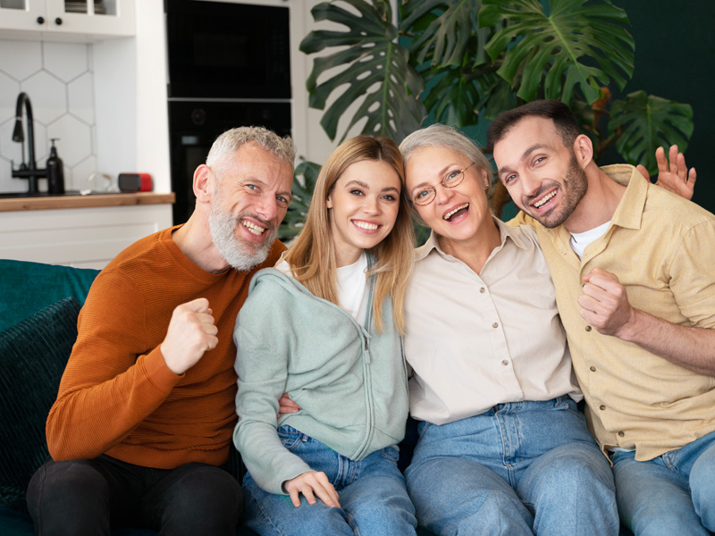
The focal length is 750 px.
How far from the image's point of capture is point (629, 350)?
1747mm

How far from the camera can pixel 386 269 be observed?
6.05 feet

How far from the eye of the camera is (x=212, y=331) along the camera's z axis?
1467 millimetres

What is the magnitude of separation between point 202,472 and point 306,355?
34 cm

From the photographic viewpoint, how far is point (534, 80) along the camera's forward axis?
2.29 meters

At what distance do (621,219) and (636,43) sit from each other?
280 centimetres

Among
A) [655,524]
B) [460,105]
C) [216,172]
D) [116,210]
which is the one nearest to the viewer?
[655,524]

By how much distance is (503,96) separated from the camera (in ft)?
8.54

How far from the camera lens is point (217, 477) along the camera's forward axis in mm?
1557

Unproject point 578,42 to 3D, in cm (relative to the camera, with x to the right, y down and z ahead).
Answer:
(68, -70, 231)

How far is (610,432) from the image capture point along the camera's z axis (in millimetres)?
1806

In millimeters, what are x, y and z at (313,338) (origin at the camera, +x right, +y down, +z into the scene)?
(-101, 161, 1726)

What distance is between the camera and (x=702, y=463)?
62.1 inches

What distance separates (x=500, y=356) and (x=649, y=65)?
3.11 meters

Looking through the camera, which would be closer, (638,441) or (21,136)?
(638,441)

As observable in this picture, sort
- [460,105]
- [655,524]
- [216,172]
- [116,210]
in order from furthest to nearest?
[116,210]
[460,105]
[216,172]
[655,524]

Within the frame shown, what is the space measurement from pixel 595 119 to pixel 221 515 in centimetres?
220

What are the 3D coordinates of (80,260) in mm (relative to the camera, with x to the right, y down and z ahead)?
(-1368, -38, 3745)

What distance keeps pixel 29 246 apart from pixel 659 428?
296 centimetres

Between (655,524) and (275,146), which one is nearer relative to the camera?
(655,524)

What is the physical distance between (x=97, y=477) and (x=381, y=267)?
788mm

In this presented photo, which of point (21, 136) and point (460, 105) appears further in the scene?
point (21, 136)

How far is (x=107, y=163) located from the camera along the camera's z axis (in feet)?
14.2
